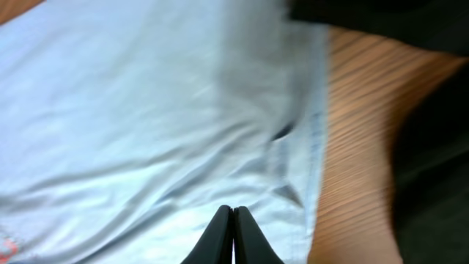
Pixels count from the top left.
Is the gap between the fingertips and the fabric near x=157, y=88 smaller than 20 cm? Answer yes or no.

yes

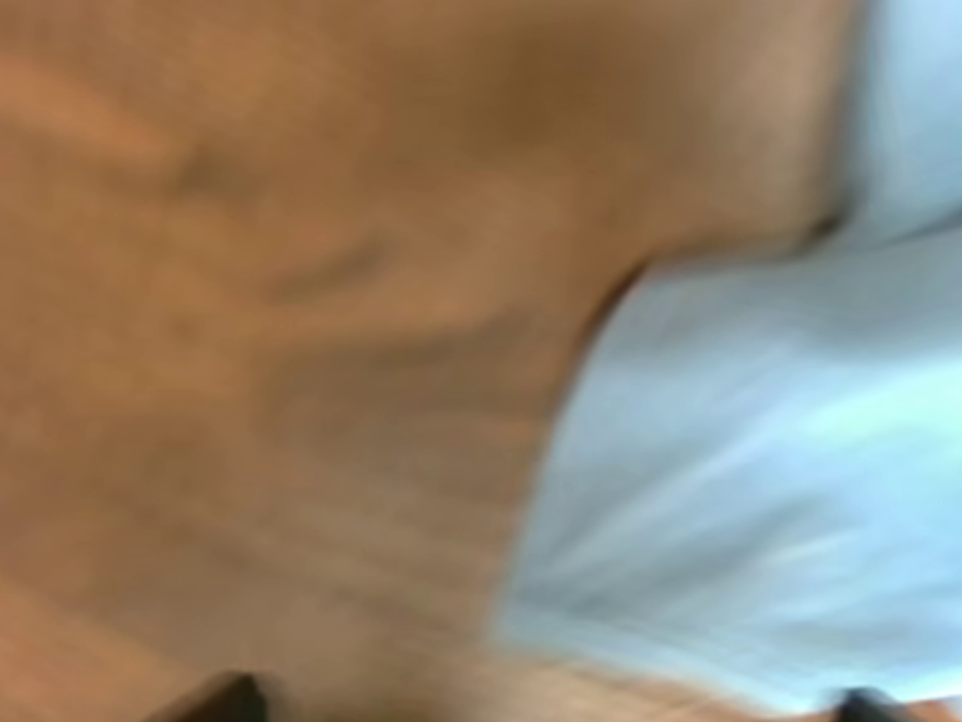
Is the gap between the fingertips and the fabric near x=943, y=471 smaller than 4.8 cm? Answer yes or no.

no

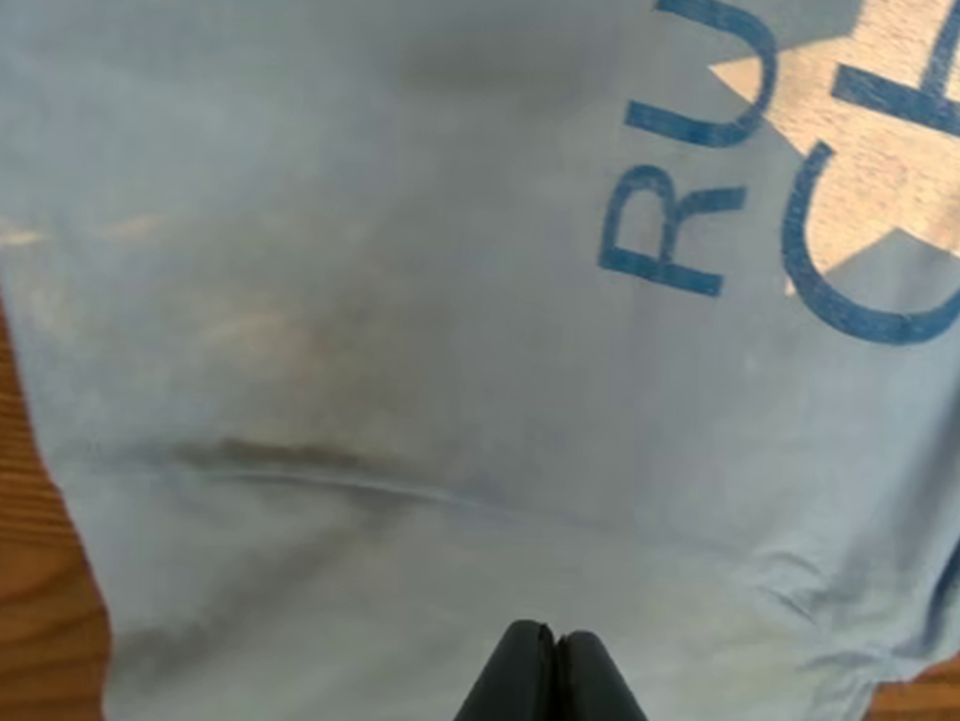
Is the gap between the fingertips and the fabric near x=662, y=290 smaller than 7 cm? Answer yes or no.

no

